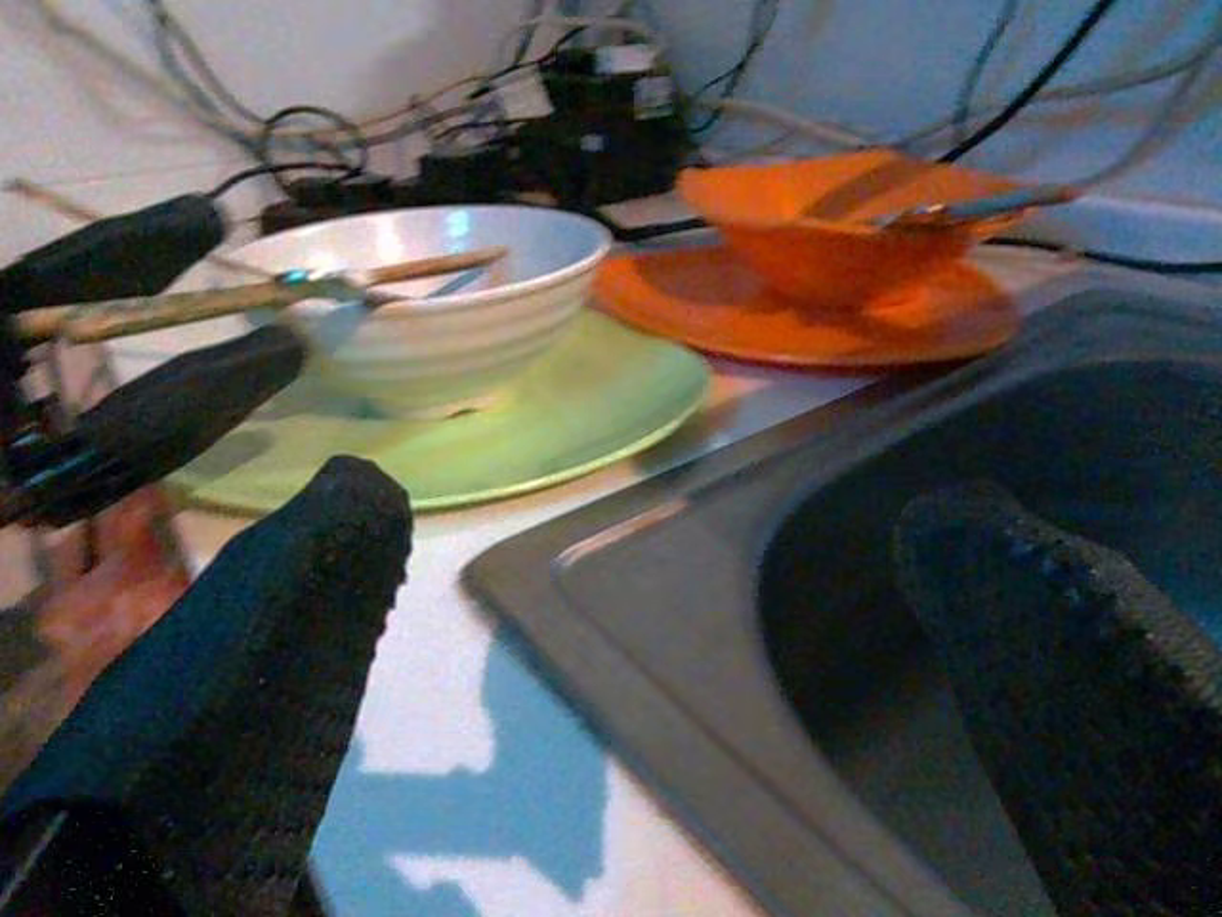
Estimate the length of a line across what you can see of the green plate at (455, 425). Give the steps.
Physical size: about 21.0 cm
Endpoints: (181, 490), (705, 366)
Apparent size = sqrt((705 - 181)^2 + (490 - 366)^2) = 538 px
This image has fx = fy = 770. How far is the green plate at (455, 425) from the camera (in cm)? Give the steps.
Depth = focal length * physical size / apparent size = 770 * 21.0 / 538 = 30.1 cm
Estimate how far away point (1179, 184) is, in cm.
43.7
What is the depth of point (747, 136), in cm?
67.9
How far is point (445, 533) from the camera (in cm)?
25.4
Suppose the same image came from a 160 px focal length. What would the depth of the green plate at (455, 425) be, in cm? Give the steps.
Depth = focal length * physical size / apparent size = 160 * 21.0 / 538 = 6.2 cm
